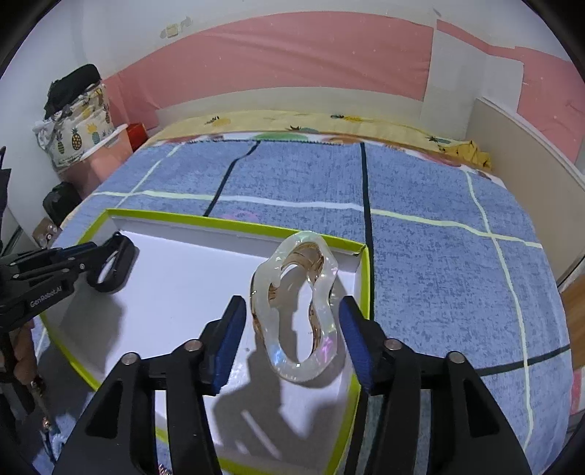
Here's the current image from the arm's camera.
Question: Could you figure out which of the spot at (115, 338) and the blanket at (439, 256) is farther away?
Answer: blanket at (439, 256)

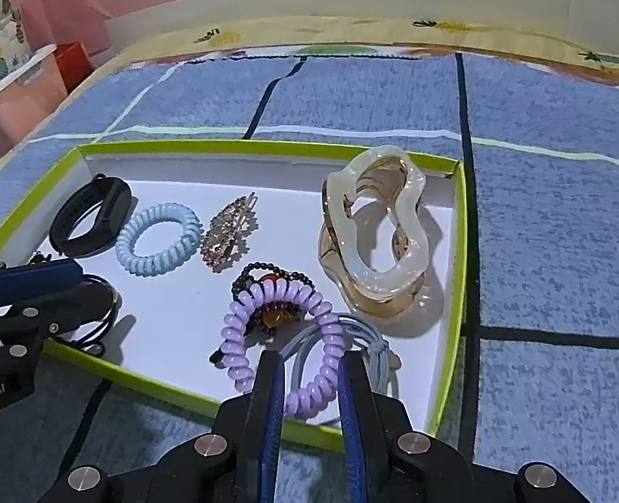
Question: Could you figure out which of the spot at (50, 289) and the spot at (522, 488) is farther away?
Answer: spot at (50, 289)

